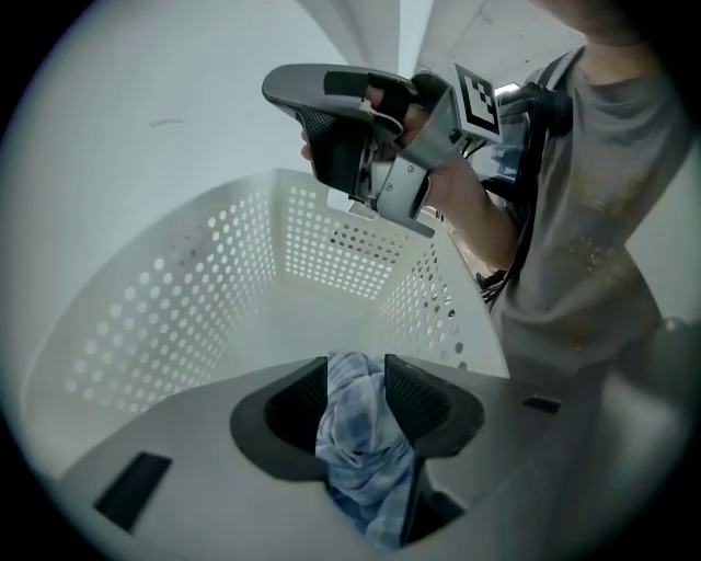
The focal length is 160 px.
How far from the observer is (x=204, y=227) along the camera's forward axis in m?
0.129

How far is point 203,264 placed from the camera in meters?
0.141

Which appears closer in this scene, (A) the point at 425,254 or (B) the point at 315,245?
(A) the point at 425,254

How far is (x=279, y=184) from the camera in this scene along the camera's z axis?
0.685 ft

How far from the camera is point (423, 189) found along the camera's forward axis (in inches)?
4.89

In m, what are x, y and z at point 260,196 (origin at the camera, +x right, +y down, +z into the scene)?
(-0.123, -0.111, 0.192)

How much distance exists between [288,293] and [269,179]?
0.672 ft

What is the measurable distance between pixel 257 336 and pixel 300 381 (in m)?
0.220

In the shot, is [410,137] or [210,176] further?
[210,176]

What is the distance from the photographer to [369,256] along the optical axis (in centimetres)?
27.1

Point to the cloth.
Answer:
(356, 438)

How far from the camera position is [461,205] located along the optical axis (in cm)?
15.2

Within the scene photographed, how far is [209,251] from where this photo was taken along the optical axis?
145mm

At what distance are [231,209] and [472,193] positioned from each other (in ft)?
0.881

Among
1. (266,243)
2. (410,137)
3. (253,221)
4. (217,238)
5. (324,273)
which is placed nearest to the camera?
(410,137)

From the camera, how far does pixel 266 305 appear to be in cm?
28.5

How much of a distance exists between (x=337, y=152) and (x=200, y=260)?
175 mm

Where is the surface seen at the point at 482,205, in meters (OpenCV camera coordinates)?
(0.151, -0.085, 0.152)
